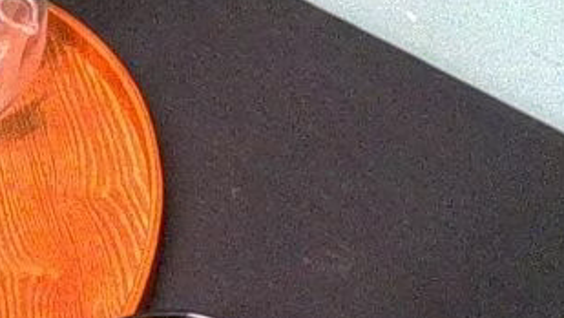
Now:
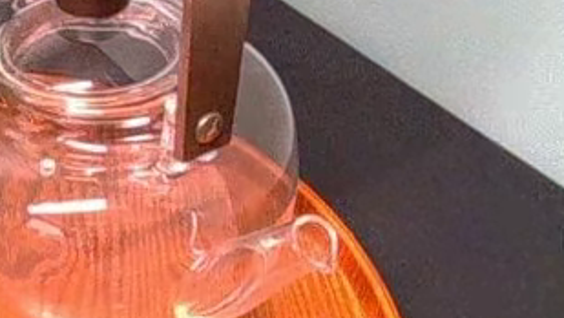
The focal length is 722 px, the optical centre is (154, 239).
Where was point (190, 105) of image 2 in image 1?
out of view
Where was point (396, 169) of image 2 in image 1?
out of view
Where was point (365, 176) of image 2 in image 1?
[129, 7]
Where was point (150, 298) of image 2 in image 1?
out of view
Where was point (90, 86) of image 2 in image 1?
out of view
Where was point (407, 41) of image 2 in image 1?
out of view
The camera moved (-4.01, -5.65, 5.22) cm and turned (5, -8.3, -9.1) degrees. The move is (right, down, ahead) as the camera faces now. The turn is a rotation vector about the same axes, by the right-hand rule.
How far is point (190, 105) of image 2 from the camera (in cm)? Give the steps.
Match in image 1: out of view, so can't triangulate
Estimated depth ≈ 19.3 cm
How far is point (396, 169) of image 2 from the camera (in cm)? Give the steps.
Match in image 1: out of view, so can't triangulate
Estimated depth ≈ 34.3 cm
